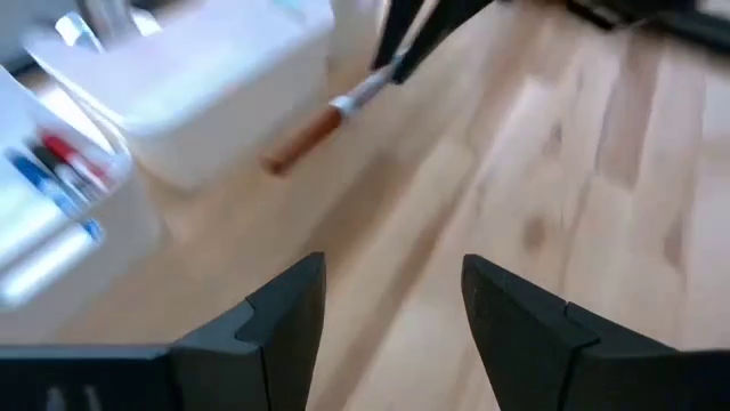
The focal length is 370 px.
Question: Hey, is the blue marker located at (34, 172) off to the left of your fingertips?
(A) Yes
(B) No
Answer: (A)

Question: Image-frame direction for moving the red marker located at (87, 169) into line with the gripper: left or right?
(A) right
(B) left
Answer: (A)

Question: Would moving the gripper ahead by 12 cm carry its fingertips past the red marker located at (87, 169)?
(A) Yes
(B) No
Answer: (B)

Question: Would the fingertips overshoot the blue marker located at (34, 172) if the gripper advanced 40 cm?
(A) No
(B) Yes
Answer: (B)

